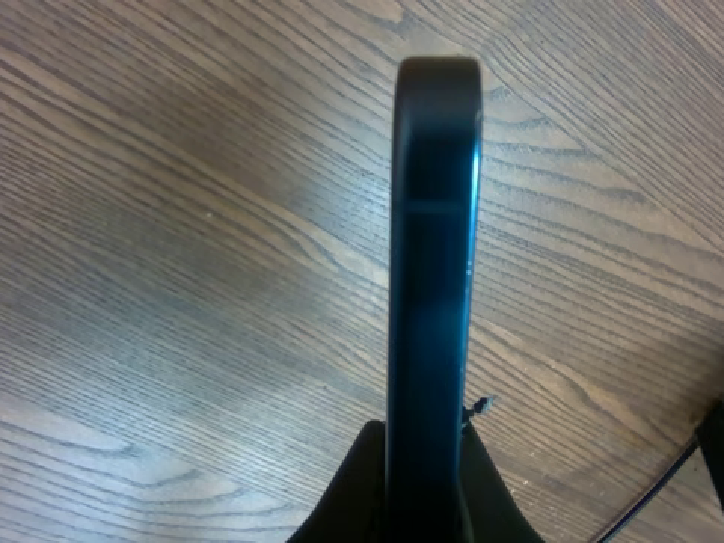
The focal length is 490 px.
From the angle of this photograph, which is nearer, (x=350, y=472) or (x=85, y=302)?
(x=350, y=472)

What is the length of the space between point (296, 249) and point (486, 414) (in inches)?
6.45

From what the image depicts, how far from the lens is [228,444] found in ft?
0.975

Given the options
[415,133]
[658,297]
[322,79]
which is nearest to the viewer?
[415,133]

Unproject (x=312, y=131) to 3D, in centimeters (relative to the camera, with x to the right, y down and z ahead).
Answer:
(-2.5, -7.4, 26.3)

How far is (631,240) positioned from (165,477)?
1.055ft

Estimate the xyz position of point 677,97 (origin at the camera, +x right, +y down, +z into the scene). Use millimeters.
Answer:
(194, -107, 285)

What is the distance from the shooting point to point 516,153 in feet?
0.917

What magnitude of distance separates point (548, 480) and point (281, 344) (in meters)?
0.213

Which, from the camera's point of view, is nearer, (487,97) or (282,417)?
(487,97)

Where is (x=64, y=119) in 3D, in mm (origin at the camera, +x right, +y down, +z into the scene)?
(-144, -73, 247)

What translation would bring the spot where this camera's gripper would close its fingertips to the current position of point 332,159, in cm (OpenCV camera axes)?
(-2.2, -9.5, 17.2)

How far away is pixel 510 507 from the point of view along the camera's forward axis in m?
0.062

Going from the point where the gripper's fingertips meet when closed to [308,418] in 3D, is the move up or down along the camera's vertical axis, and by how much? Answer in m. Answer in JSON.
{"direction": "down", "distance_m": 0.055}

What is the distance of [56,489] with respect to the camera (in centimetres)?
28.9

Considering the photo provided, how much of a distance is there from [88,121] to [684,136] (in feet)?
1.108

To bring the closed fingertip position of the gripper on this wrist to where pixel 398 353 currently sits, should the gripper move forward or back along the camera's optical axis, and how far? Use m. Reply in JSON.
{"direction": "back", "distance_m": 0.032}

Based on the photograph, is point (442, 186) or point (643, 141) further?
point (643, 141)

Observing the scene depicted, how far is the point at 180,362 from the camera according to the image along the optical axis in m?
0.282

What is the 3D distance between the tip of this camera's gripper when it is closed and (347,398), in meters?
0.211

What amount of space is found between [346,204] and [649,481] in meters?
0.307

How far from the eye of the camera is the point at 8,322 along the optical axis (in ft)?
0.869

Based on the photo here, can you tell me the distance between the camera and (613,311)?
31.3 centimetres

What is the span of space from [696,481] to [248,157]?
15.73 inches

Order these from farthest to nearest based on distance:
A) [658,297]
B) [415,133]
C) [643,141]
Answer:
[658,297] > [643,141] > [415,133]

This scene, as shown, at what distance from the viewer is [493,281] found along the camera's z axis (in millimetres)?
296

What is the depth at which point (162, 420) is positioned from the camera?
0.288 m
